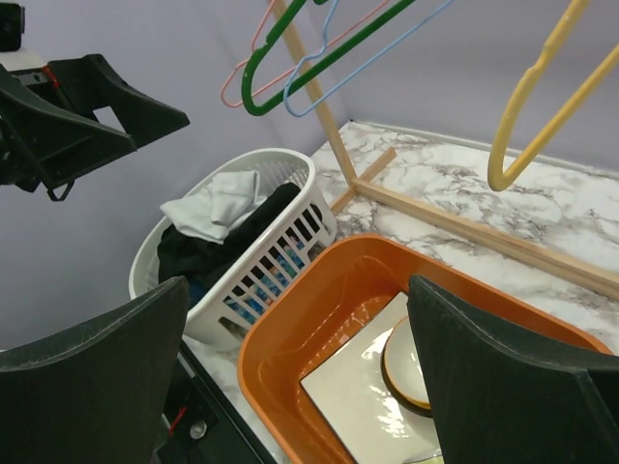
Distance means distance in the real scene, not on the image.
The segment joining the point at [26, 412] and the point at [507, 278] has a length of 25.5 in.
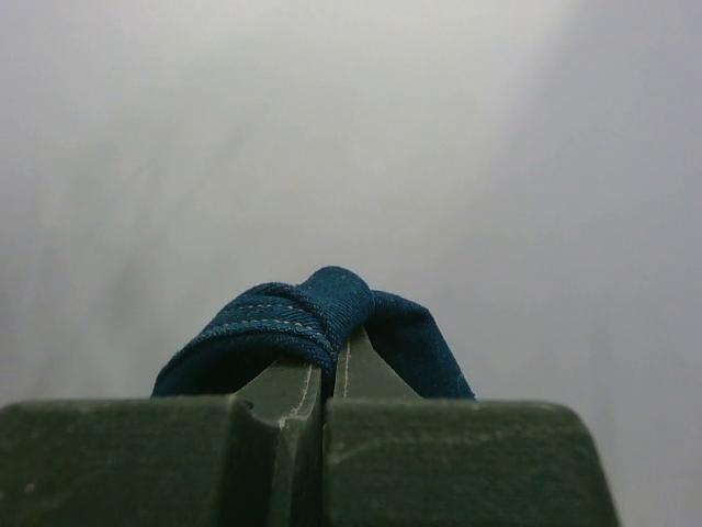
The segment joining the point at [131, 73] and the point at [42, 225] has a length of 7.1 in.
